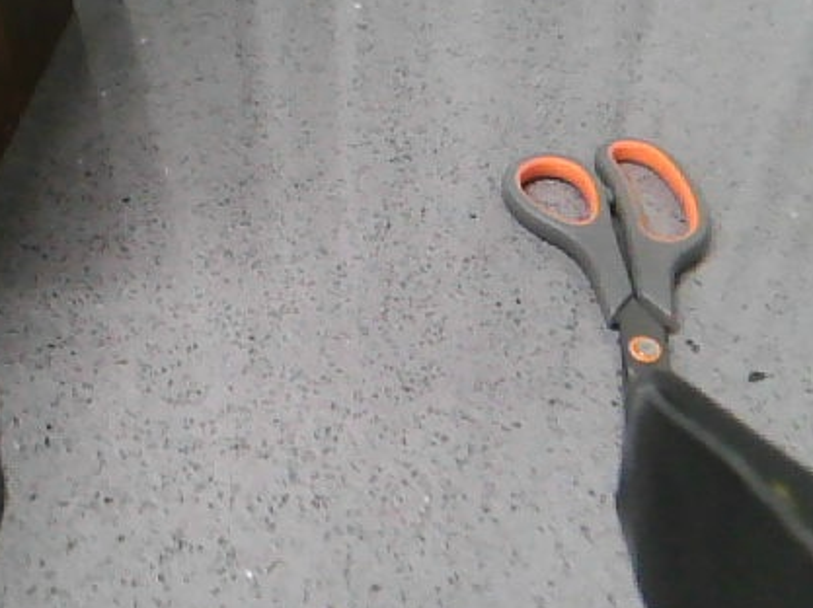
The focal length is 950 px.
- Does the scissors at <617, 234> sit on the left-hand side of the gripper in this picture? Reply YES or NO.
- NO
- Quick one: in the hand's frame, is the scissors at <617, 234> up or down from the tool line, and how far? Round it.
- Down by 8 centimeters
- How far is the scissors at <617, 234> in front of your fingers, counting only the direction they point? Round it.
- About 24 centimeters
